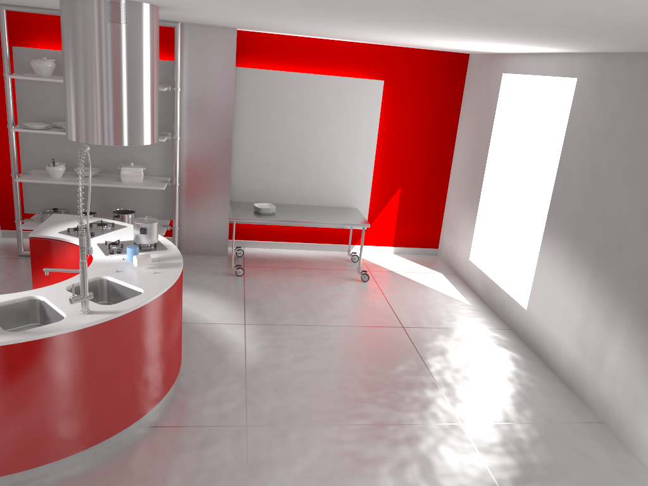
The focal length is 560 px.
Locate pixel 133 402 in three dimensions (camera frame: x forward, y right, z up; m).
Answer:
(3.45, -1.17, -0.98)

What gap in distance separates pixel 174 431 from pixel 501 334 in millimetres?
3252

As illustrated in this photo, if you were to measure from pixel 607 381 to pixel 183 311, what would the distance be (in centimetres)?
361

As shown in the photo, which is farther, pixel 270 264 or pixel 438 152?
pixel 438 152

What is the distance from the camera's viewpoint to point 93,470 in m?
3.20

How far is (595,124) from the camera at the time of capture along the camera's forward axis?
14.3 feet

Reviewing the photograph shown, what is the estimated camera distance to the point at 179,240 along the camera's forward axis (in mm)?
6673

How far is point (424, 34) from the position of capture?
4.22m

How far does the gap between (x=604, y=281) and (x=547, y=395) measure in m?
1.00

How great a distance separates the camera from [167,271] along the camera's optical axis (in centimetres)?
383

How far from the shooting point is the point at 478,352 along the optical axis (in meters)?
5.01

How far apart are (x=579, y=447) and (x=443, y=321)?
194cm

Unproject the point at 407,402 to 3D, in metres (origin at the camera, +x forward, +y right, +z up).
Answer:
(4.16, 0.62, -1.18)

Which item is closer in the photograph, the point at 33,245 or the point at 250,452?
the point at 250,452

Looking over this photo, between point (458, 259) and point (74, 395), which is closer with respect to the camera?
point (74, 395)

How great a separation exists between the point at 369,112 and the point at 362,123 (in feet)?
0.47

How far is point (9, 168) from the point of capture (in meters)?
6.50

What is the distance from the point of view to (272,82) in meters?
6.33

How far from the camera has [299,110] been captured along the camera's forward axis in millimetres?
6461

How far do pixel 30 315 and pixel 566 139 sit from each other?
425cm

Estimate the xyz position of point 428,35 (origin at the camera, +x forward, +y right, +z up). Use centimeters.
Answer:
(431, 80, 159)

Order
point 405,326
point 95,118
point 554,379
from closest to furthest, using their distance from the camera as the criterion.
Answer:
point 95,118 < point 554,379 < point 405,326

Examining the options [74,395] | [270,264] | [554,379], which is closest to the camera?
[74,395]
